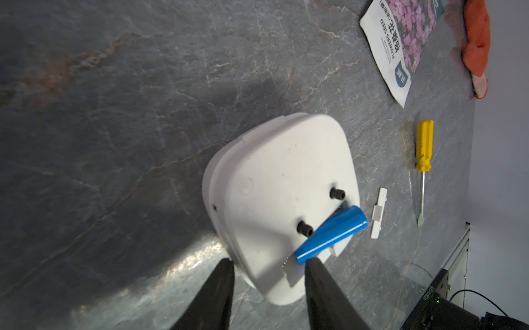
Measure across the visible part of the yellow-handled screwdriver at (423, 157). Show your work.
True size ≈ 16.7 cm
Opposite edges: (420, 227), (425, 119)
Apparent size = sqrt((425 - 420)^2 + (227 - 119)^2) = 108 px
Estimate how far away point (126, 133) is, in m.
0.09
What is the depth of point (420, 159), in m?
0.26
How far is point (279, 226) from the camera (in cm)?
8.9
